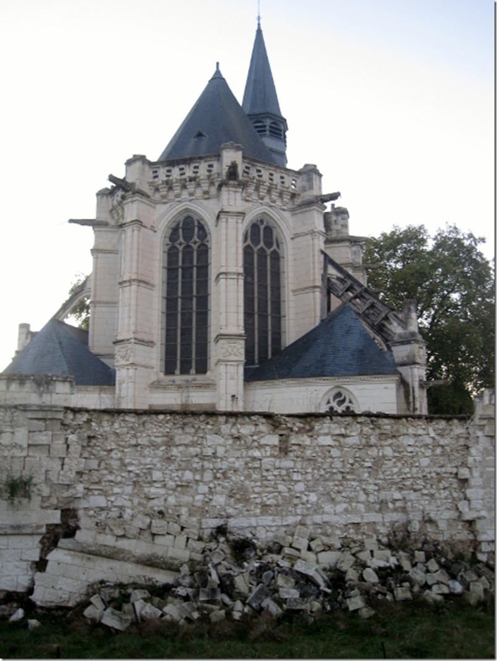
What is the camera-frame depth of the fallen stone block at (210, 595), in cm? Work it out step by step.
Edge pixels: (198, 594), (220, 594)
Actual size across the line of sight: about 22.3 cm
Size in pixels = 220 - 198 = 22 px
Focal length: about 640 px
Depth = focal length * actual size / size in pixels = 640 * 22.3 / 22 = 648.7 cm
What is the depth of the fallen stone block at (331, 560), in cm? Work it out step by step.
Edge pixels: (317, 556), (341, 556)
Actual size across the line of sight: about 28.1 cm
Size in pixels = 341 - 317 = 24 px
Depth = focal length * actual size / size in pixels = 640 * 28.1 / 24 = 749.3 cm
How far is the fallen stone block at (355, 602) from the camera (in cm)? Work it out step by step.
Edge pixels: (346, 606), (364, 600)
Actual size across the line of sight: about 19.7 cm
Size in pixels = sqrt((364 - 346)^2 + (606 - 600)^2) = 19 px
Depth = focal length * actual size / size in pixels = 640 * 19.7 / 19 = 663.6 cm
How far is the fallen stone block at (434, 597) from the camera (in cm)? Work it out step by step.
Edge pixels: (422, 592), (442, 601)
Actual size across the line of sight: about 23.8 cm
Size in pixels = sqrt((442 - 422)^2 + (601 - 592)^2) = 22 px
Depth = focal length * actual size / size in pixels = 640 * 23.8 / 22 = 692.4 cm
